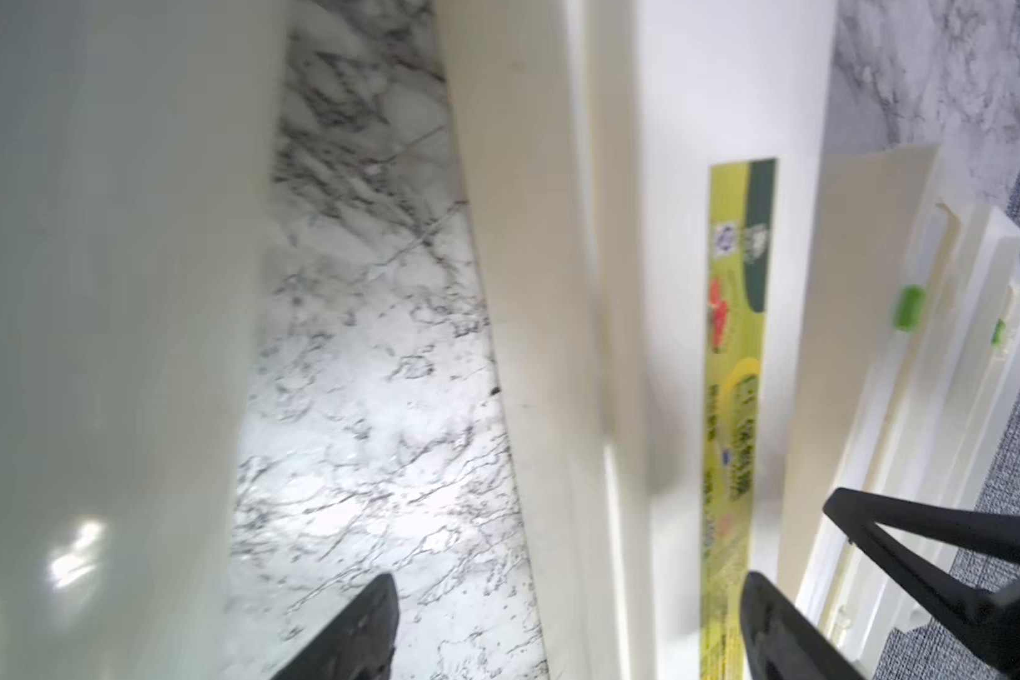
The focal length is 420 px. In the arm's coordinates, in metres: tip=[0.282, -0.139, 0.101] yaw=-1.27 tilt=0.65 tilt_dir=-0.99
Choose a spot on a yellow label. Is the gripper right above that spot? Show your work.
Yellow label: at (740, 183)
Spot straight below the gripper: (422, 435)
Offset right in the picture ≈ 0.052 m
Offset up in the picture ≈ 0.083 m
Picture right, in the arm's axes = (cos(yaw), sin(yaw)) = (cos(-1.27), sin(-1.27)) = (0.296, -0.955)
Picture up, in the arm's axes = (-sin(yaw), cos(yaw)) = (0.955, 0.296)
Move = offset right × picture right + offset up × picture up = 0.052 × (0.296, -0.955) + 0.083 × (0.955, 0.296) = (0.095, -0.025) m
Goal = tip + move = (0.282, -0.139) + (0.095, -0.025) = (0.377, -0.164) m
Distance to move = √(0.095² + (-0.025)²) = 0.098 m
Lined up (within 0.02 m)? 0.098 ≥ 0.02, so no
